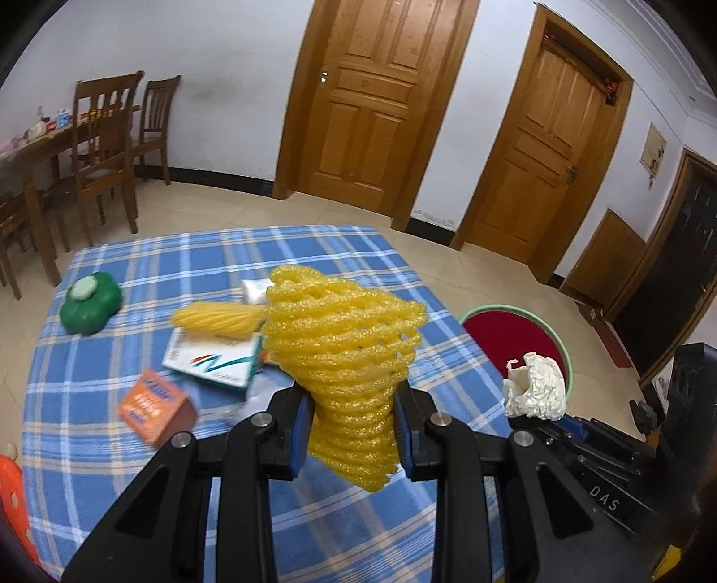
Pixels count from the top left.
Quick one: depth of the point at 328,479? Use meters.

0.182 m

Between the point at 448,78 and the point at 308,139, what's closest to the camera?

The point at 448,78

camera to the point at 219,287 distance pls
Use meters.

0.311 m

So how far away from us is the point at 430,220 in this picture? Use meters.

1.817 m

